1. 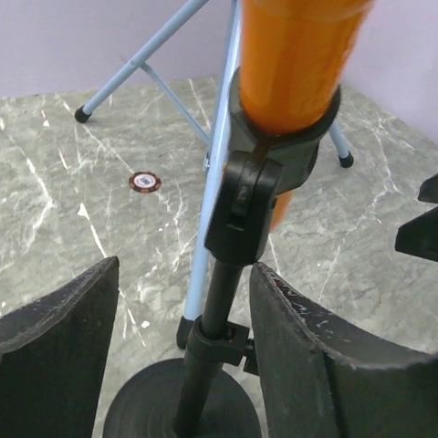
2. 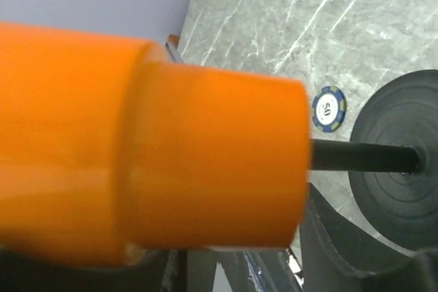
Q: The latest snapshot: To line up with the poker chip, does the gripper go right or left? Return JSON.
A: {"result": "right"}
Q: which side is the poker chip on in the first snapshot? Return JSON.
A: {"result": "left"}
